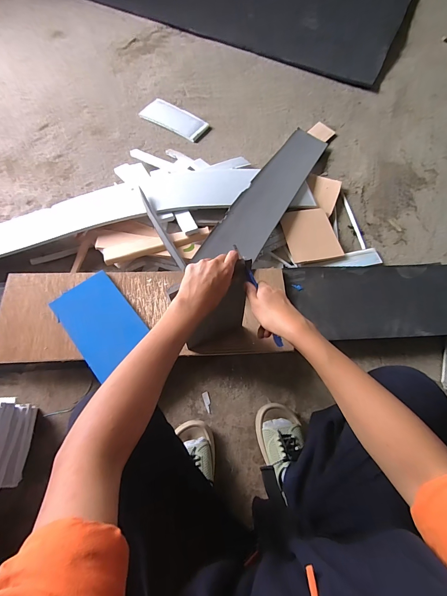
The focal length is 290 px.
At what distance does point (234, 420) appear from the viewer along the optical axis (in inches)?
26.92

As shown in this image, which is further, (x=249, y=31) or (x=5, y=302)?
(x=249, y=31)

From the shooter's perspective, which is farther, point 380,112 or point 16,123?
point 380,112

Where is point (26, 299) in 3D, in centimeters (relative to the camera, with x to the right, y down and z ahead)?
(-47.7, 0.4, 71.8)

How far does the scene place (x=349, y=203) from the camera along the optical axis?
3.257 feet

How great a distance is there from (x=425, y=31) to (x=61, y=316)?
2209 millimetres

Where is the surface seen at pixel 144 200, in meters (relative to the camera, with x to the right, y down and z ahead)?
(-0.209, -0.258, 0.784)

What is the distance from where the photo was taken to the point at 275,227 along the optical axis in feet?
2.840

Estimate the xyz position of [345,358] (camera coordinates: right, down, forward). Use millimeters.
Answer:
(142, 71, 337)

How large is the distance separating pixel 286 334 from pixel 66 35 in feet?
5.652

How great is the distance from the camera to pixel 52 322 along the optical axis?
2.284ft

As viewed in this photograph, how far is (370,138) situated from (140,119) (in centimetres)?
87.8

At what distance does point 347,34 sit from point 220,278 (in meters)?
1.605

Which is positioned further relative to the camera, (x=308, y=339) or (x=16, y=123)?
(x=16, y=123)

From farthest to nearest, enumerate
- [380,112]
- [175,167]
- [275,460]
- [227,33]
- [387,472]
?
[227,33] → [380,112] → [175,167] → [275,460] → [387,472]

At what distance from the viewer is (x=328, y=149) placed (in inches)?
43.01

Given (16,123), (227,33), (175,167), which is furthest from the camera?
(227,33)

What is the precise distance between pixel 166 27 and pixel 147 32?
0.324 feet

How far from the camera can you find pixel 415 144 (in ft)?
3.736

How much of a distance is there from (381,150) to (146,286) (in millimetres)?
1026

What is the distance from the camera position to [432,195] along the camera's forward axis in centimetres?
101.3

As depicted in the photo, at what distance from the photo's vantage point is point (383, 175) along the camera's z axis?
41.33 inches

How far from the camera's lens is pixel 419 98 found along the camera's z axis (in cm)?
127.6
